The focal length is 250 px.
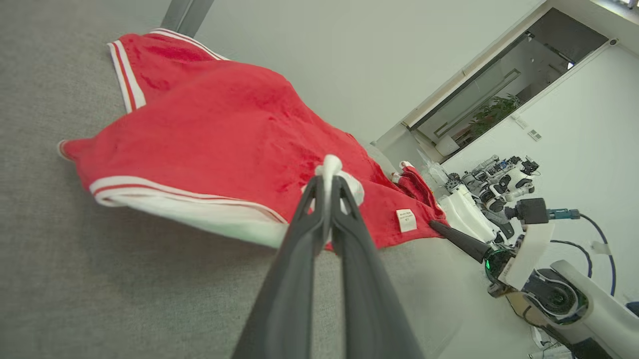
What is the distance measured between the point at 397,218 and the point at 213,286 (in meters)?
0.26

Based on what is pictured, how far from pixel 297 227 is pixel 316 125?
36.4cm

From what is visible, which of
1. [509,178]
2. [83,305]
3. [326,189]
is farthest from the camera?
[509,178]

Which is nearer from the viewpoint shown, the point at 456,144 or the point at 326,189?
the point at 326,189

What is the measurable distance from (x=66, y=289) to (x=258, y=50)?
70.9 cm

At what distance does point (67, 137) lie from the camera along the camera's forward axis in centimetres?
15.5

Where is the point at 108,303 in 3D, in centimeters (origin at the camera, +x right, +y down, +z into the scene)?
(-11.4, 7.1, 12.6)

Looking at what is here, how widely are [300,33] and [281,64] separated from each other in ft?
0.35

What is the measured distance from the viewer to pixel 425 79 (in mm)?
1048

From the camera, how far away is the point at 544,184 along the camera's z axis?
3075mm

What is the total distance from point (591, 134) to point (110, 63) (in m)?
4.44

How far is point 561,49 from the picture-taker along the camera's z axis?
339.5 centimetres

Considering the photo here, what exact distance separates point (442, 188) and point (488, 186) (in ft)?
1.92

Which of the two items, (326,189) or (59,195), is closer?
(326,189)

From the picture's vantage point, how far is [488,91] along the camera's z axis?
4.33 meters

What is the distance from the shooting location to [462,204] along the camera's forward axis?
1.91 metres

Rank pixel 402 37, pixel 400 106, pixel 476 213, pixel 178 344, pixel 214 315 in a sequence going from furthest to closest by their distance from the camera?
1. pixel 476 213
2. pixel 400 106
3. pixel 402 37
4. pixel 214 315
5. pixel 178 344

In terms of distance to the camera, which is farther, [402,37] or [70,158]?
[402,37]

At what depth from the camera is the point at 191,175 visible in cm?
18.2

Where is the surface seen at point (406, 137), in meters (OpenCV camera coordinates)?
(1.464, -0.581, 4.092)

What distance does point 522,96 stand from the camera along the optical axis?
3907 millimetres

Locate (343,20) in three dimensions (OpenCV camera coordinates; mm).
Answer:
(70, -449, 710)

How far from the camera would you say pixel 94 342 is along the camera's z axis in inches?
4.49
